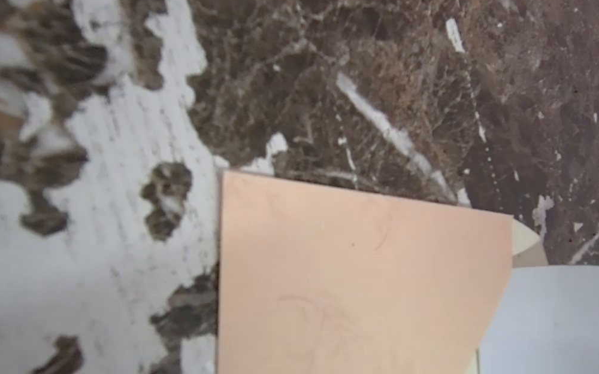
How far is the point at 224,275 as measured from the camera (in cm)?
8.5

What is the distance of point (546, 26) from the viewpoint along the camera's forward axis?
184mm

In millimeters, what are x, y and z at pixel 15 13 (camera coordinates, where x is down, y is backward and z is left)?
(-25, -74, 46)

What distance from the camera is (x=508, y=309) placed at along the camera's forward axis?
0.444 feet

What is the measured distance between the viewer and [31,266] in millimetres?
68

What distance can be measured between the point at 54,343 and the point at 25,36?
0.047 meters

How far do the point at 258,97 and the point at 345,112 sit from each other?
2.6cm

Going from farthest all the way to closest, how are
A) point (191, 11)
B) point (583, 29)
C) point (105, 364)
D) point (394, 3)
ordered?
point (583, 29) → point (394, 3) → point (191, 11) → point (105, 364)

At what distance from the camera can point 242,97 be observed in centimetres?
9.4

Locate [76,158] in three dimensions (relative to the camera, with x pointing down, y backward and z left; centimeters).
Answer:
(-0.4, -7.5, 3.8)

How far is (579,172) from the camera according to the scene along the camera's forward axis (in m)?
0.190

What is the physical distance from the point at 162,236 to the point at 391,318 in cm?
6.4

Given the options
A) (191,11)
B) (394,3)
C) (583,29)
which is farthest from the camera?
(583,29)

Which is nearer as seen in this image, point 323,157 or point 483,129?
point 323,157

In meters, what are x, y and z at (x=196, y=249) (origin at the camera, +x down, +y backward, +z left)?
(0.013, -0.083, 0.021)

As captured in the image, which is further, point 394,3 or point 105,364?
point 394,3

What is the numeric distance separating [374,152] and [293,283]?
43 mm

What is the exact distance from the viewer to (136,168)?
8.0 cm

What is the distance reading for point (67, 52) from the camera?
0.077 meters

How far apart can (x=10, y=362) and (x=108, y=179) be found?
32 millimetres

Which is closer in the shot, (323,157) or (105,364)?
(105,364)

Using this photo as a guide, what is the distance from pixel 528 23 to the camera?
175 mm

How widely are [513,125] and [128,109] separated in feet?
0.464
